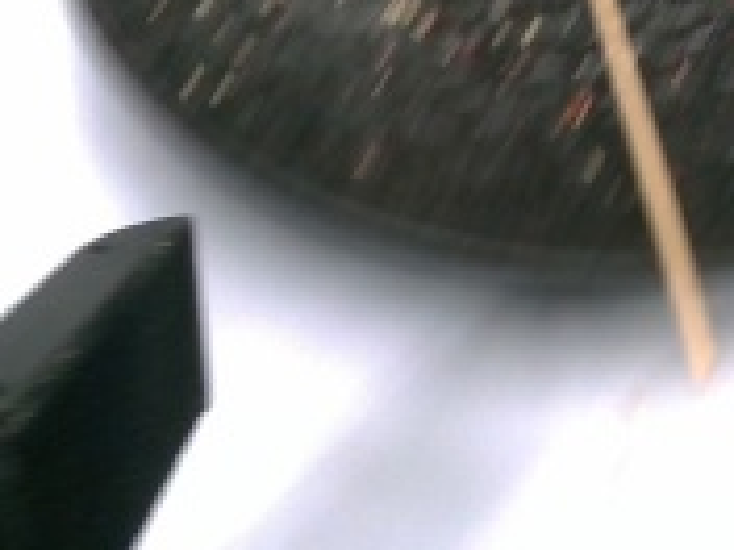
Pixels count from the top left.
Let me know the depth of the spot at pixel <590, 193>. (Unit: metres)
It's about 0.152 metres away.

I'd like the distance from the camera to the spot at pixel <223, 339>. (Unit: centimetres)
That's 16.1 centimetres.

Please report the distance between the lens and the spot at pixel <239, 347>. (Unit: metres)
Approximately 0.160 metres.

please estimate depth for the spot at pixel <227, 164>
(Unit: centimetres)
Depth: 14.9 centimetres.

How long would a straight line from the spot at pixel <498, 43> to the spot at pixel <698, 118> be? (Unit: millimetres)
Looks like 42 millimetres.

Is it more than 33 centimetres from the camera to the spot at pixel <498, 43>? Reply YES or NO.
NO

